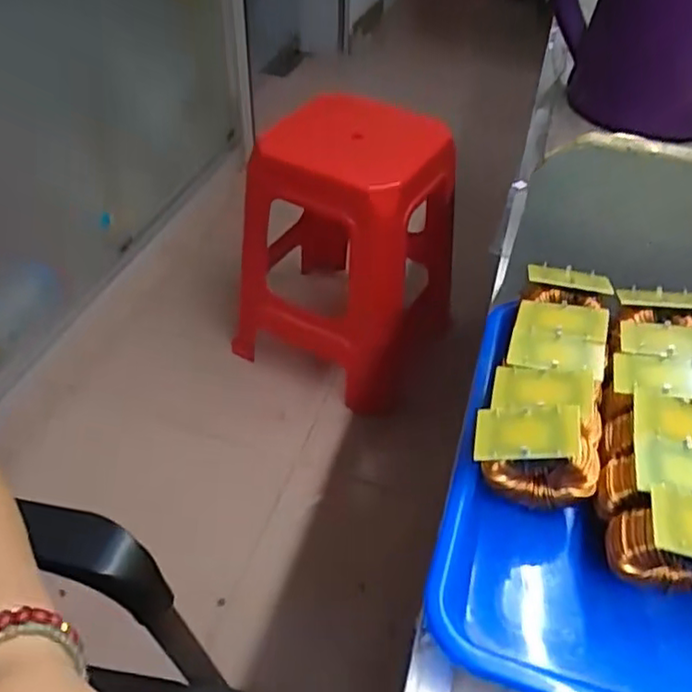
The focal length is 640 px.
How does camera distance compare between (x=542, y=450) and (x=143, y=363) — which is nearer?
(x=542, y=450)

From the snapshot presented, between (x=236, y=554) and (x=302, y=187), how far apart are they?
0.644 metres

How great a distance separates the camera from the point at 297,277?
4.753 feet

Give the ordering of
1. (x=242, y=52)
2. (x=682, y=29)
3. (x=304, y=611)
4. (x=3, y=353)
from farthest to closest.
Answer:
1. (x=242, y=52)
2. (x=3, y=353)
3. (x=304, y=611)
4. (x=682, y=29)

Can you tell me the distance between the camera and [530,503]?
0.343m

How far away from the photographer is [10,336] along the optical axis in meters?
1.154

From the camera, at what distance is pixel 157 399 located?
1254 mm

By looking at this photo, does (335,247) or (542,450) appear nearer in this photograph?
(542,450)

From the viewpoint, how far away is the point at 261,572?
112.7 centimetres

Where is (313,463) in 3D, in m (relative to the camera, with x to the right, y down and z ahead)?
(-0.059, 0.212, 1.162)

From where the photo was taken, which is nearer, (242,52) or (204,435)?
(204,435)

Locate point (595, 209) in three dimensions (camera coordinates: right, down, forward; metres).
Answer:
(0.165, -0.090, 0.424)

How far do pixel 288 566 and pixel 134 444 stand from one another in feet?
1.214

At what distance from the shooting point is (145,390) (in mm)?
1276

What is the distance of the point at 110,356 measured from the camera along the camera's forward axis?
4.236 feet

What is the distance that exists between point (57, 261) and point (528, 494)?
3.299 feet

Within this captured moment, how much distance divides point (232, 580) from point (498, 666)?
927mm

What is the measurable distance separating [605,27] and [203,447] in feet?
2.994

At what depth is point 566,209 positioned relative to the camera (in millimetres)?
427

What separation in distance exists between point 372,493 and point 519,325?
0.854 meters

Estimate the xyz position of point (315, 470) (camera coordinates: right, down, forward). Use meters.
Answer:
(-0.056, 0.224, 1.163)

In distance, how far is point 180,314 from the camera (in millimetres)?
1364

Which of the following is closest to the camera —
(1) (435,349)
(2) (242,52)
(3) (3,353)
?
(3) (3,353)
